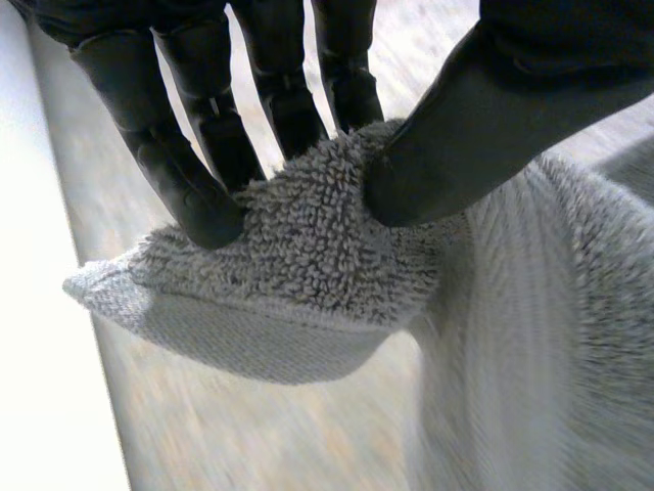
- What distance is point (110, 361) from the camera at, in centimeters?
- ~61.9 centimeters
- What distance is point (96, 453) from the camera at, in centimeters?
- ~52.3 centimeters
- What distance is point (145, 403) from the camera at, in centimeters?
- ~57.9 centimeters
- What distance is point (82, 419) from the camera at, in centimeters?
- ~53.2 centimeters
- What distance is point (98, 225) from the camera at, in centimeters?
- ~75.9 centimeters
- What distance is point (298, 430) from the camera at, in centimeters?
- ~52.4 centimeters
